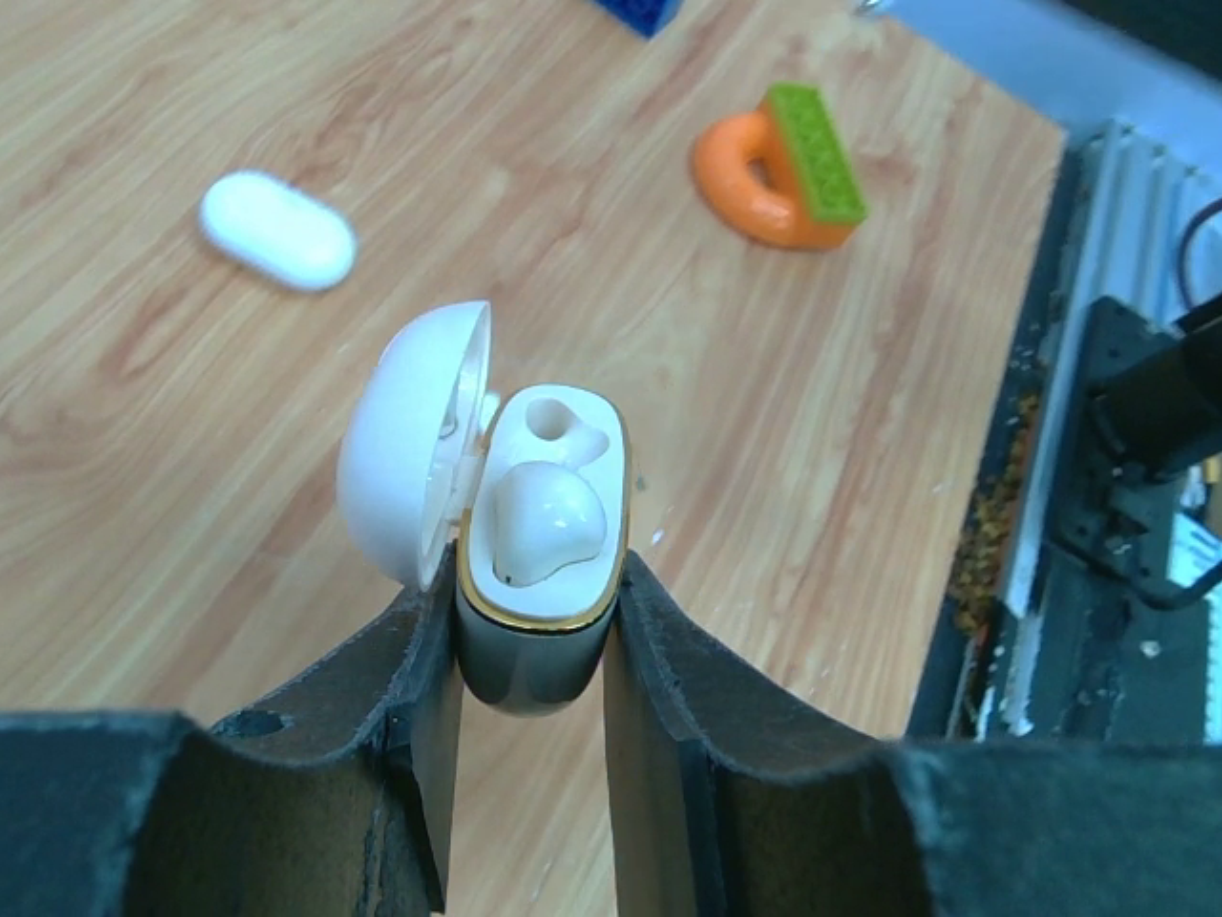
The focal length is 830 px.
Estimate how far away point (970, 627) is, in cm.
40.9
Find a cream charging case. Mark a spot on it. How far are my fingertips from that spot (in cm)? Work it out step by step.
Where the fingertips would meet: at (537, 562), depth ≈ 14.9 cm
Cream charging case: at (510, 472), depth ≈ 11.3 cm
Forward = object depth - fingertip depth = 11.3 - 14.9 = -3.6 cm
Right of the fingertips ≈ -0.3 cm
Down from the fingertips ≈ -1.6 cm
Distance = sqrt(forward^2 + right^2 + down^2) = sqrt((-3.6)^2 + (-0.3)^2 + (-1.6)^2) = 4.0 cm
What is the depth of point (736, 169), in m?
0.46
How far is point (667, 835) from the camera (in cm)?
8.1
